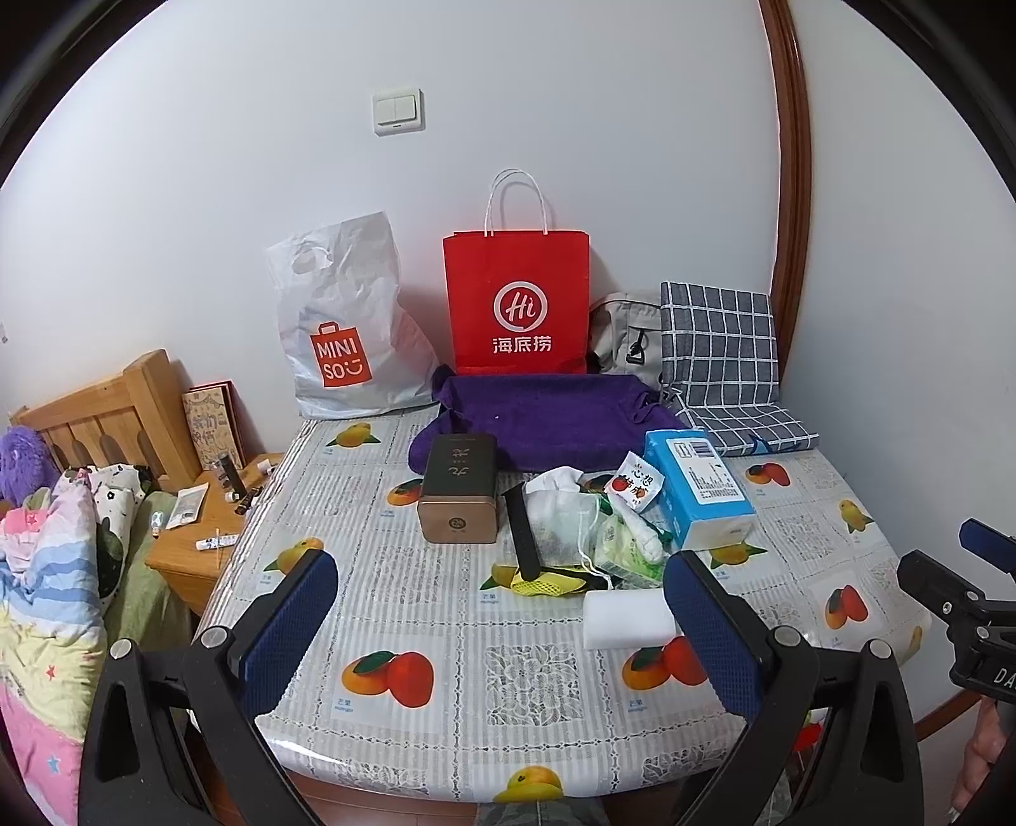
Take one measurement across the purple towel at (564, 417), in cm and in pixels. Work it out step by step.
Real size ≈ 35.4 cm
Edges: (434, 420), (675, 416)
Apparent size = √((675 - 434)² + (420 - 416)²) = 241 px
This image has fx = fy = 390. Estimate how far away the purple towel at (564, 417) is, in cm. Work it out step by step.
Depth = focal length × real size / apparent size = 390 × 35.4 / 241 = 57.3 cm
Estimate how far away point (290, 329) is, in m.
0.54
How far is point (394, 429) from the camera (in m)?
0.60
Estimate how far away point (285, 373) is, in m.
0.76
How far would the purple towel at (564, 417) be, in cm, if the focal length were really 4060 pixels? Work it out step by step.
Depth = focal length × real size / apparent size = 4060 × 35.4 / 241 = 596.4 cm
